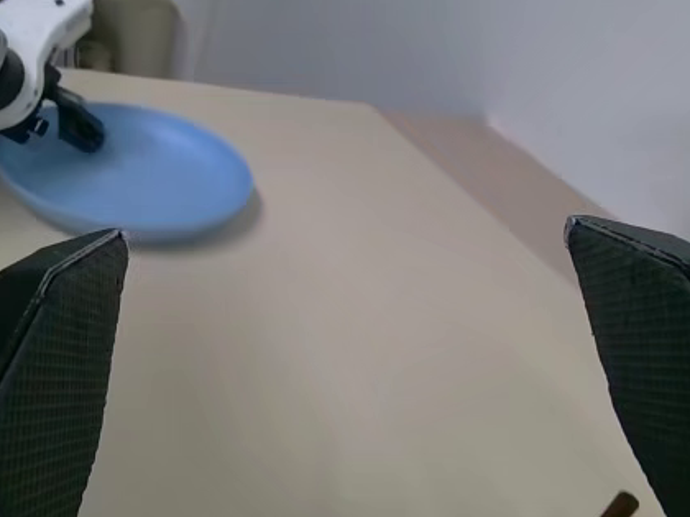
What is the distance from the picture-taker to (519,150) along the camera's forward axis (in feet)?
2.763

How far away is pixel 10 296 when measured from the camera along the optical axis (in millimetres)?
69

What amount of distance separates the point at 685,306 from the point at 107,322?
7.3 cm

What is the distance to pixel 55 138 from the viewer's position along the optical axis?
478 mm

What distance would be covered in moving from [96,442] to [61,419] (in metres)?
0.014

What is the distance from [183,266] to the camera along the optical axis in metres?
0.422

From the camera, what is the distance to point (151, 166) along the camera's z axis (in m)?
0.507

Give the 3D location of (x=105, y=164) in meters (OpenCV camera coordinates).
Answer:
(-0.186, -0.073, 0.486)

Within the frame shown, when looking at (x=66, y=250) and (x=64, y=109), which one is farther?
(x=64, y=109)

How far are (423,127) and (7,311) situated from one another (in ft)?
2.523

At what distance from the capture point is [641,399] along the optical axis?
0.285 ft

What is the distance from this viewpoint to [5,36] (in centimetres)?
39.3

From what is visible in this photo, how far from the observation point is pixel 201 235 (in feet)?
1.499

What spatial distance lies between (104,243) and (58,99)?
1.349 feet

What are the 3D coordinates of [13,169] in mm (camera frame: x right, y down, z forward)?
(-226, -60, 421)

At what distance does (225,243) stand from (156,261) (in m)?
0.060

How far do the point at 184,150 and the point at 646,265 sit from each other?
0.496 meters

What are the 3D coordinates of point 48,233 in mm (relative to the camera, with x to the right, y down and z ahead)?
(-189, -15, 399)

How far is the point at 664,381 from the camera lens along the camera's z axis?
81 mm
